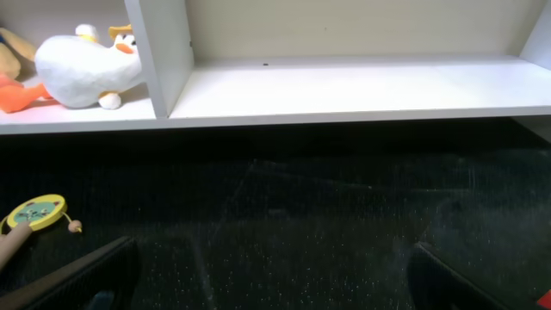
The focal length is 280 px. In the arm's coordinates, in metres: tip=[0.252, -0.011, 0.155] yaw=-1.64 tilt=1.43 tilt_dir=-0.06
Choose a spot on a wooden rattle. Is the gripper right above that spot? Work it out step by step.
Wooden rattle: at (39, 212)
Where the gripper would land: below the image
Gap right in the image ≈ -0.254 m
Gap up in the image ≈ 0.135 m
Image right, in the arm's axes = (cos(yaw), sin(yaw)) = (cos(-1.64), sin(-1.64)) = (-0.069, -0.998)
Image up, in the arm's axes = (-sin(yaw), cos(yaw)) = (0.998, -0.069)
Move = gap right * image right + gap up * image up = -0.254 * (-0.069, -0.998) + 0.135 * (0.998, -0.069) = (0.152, 0.244) m
Target = tip + move = (0.252, -0.011) + (0.152, 0.244) = (0.404, 0.233) m
Distance to move = sqrt(0.152^2 + 0.244^2) = 0.287 m
Lined up (within 0.02 m)? 0.287 >= 0.02, so no
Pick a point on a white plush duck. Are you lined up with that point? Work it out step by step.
White plush duck: at (87, 71)
Where the gripper would land: below the image
Gap right in the image ≈ -0.195 m
Gap up in the image ≈ 0.216 m
Image right, in the arm's axes = (cos(yaw), sin(yaw)) = (cos(-1.64), sin(-1.64)) = (-0.069, -0.998)
Image up, in the arm's axes = (-sin(yaw), cos(yaw)) = (0.998, -0.069)
Move = gap right * image right + gap up * image up = -0.195 * (-0.069, -0.998) + 0.216 * (0.998, -0.069) = (0.229, 0.180) m
Target = tip + move = (0.252, -0.011) + (0.229, 0.180) = (0.481, 0.169) m
Distance to move = sqrt(0.229^2 + 0.180^2) = 0.291 m
Lined up (within 0.02 m)? 0.291 >= 0.02, so no
